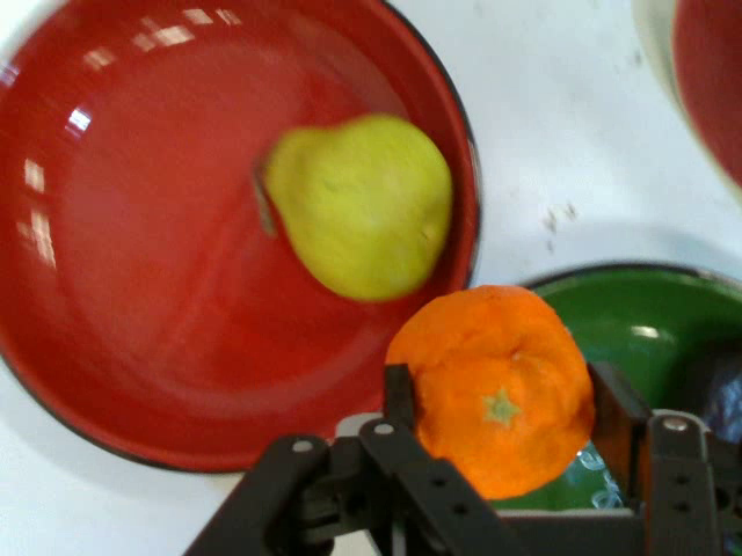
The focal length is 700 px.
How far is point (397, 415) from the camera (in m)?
0.152
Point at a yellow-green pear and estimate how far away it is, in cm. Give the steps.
Position in the image: (358, 205)
Edges: (346, 122), (380, 301)
Size in the image = √((380 - 346)² + (301 - 122)²) = 182 px
Actual size ≈ 7.9 cm
Distance from the camera = focal length · actual size / size in the image = 700 · 7.9 / 182 = 30.4 cm
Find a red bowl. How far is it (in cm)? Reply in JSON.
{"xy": [138, 289], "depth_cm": 35.7}
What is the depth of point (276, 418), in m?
0.339
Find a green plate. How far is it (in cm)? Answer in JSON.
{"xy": [649, 313], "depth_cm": 33.2}
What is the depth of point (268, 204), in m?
0.349
